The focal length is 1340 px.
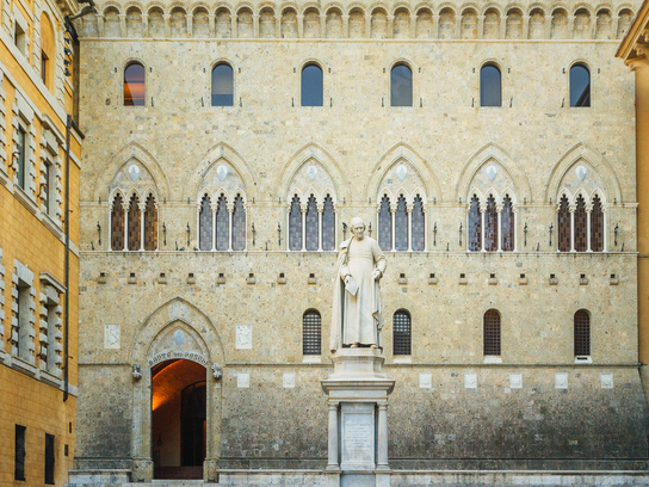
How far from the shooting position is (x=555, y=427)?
39.5 metres

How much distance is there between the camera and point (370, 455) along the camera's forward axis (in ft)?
68.0

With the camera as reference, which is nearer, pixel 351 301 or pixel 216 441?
pixel 351 301

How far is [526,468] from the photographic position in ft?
129

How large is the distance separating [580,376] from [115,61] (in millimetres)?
17267

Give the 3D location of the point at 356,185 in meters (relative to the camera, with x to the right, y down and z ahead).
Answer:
(0.97, -1.78, 41.03)

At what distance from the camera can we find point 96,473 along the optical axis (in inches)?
1532

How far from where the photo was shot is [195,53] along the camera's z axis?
41806 millimetres

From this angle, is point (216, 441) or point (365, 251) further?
point (216, 441)

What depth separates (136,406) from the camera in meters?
39.9

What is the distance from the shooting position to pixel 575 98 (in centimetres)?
4169

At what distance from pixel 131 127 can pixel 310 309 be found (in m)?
7.92

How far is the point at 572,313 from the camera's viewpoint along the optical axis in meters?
40.2

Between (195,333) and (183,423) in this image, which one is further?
(183,423)

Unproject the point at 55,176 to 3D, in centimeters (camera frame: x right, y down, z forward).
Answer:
(-759, -191, 3801)

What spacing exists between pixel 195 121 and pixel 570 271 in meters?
12.4

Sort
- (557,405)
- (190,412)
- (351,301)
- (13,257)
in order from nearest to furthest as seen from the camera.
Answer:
(351,301) < (13,257) < (557,405) < (190,412)

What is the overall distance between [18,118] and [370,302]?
1537 centimetres

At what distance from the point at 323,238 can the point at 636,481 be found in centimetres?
1172

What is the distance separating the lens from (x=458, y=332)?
40.2 m

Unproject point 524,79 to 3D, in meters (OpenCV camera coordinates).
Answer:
(6.25, -5.13, 41.52)

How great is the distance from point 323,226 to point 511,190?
5882 mm

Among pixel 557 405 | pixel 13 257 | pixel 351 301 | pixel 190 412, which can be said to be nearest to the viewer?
pixel 351 301
